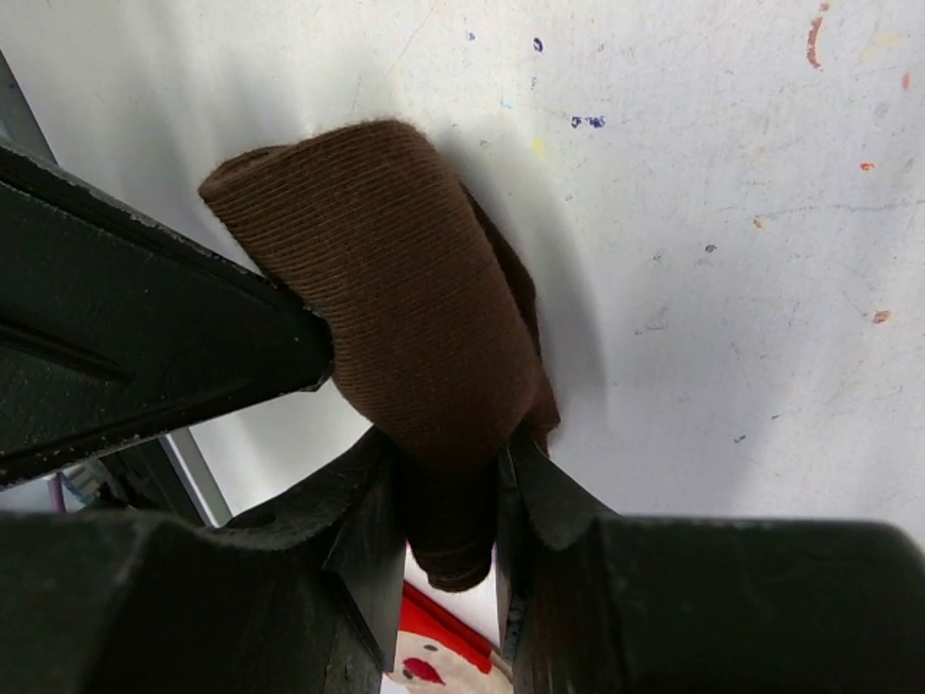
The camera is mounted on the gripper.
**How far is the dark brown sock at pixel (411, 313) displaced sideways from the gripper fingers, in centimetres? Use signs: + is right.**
-0.5

